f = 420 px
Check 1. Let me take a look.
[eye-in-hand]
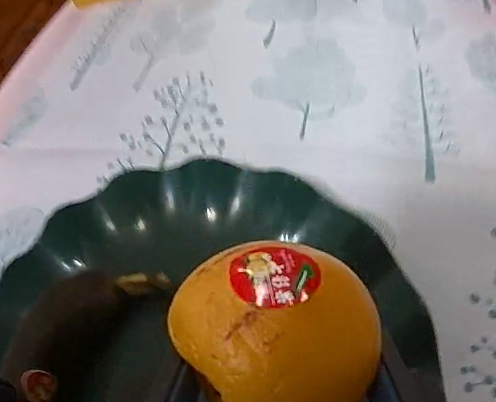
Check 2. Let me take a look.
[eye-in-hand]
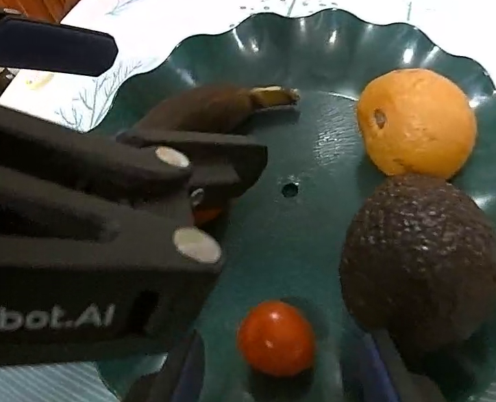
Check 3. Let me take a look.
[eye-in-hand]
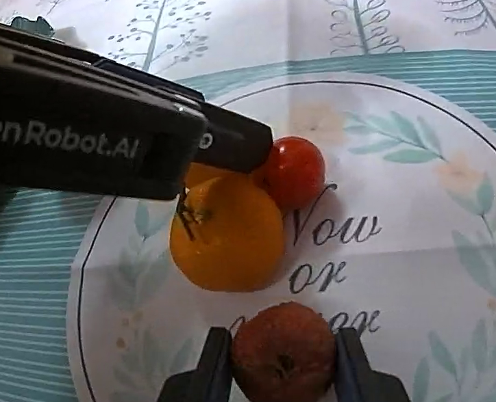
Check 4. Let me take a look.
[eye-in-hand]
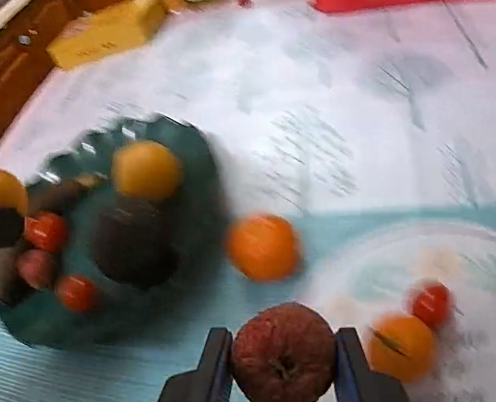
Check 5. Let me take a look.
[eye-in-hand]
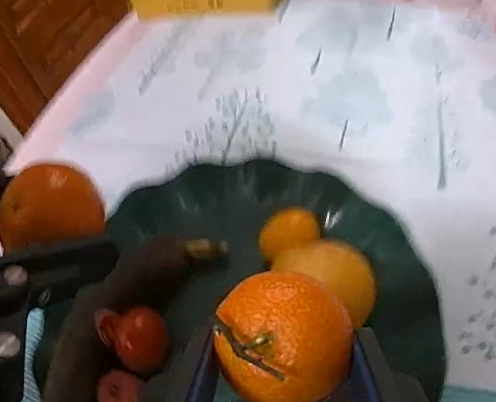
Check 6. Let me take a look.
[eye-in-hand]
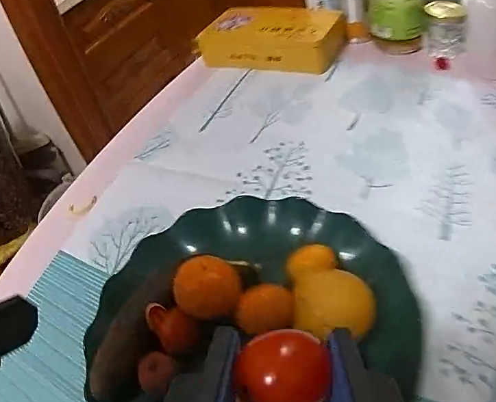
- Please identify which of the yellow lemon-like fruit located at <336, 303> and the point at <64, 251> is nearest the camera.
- The yellow lemon-like fruit located at <336, 303>
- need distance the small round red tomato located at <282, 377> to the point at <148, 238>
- 0.256 metres
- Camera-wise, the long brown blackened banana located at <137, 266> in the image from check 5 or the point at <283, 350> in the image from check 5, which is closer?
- The point at <283, 350> in the image from check 5
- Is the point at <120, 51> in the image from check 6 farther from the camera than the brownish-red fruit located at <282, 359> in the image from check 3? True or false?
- True
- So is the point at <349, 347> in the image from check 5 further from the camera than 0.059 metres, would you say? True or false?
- True
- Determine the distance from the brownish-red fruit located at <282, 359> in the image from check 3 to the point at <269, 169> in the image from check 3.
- 0.068 metres
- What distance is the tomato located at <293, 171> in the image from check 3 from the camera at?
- 0.147 metres
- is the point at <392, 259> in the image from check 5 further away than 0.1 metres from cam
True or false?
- True
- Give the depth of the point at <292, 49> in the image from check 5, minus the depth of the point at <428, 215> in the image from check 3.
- 0.237 metres
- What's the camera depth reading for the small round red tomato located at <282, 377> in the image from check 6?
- 0.101 metres
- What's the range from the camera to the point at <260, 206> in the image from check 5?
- 0.268 metres
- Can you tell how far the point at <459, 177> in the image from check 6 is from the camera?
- 0.351 metres
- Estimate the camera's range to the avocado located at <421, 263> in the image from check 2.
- 0.121 metres
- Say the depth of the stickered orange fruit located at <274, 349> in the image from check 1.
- 0.087 metres
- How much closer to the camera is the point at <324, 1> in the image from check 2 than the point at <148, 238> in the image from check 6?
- 0.053 metres
